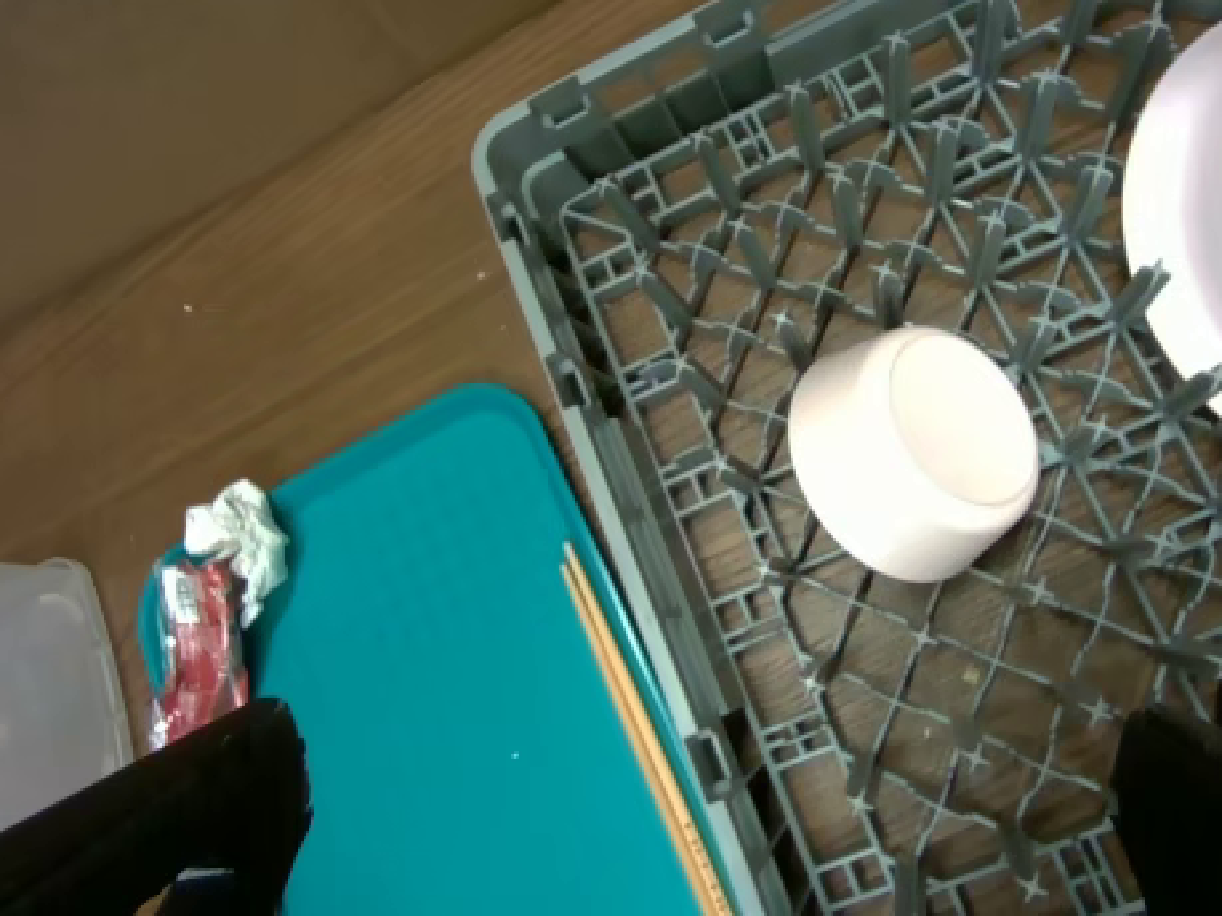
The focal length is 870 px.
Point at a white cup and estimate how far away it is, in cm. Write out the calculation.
Location: (911, 422)
Endpoints: (870, 339), (962, 569)
Apparent span = sqrt((962 - 870)^2 + (569 - 339)^2) = 248 px
Real span ≈ 10.8 cm
Depth = focal length * real span / apparent span = 870 * 10.8 / 248 = 37.9 cm
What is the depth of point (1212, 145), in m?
0.362
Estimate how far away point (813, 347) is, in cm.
49.0
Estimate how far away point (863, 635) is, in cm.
45.8
